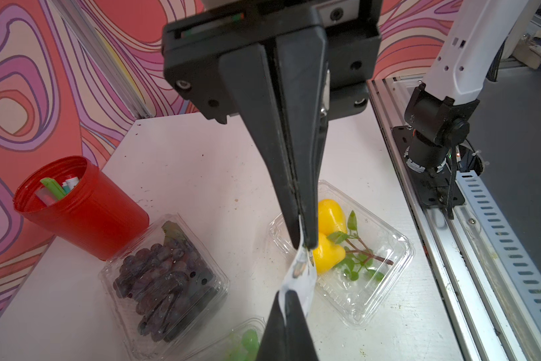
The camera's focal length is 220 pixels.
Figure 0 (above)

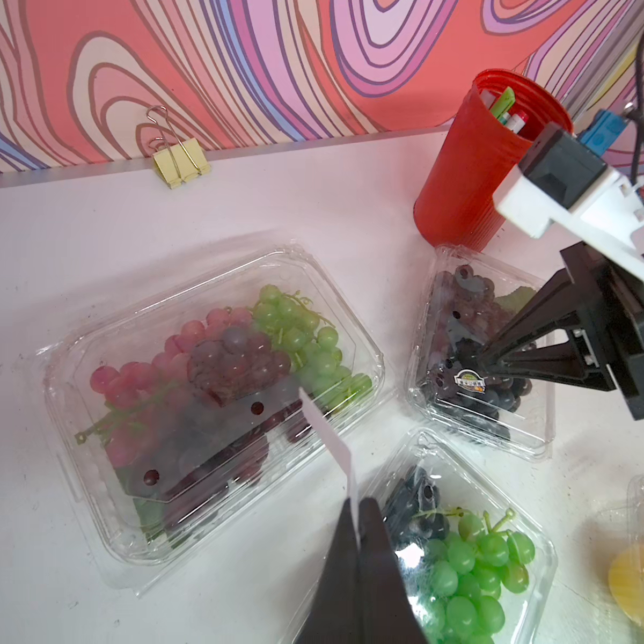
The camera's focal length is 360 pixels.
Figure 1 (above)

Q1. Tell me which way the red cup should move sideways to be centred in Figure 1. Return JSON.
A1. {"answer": "left"}

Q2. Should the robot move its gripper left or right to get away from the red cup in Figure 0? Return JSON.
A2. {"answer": "right"}

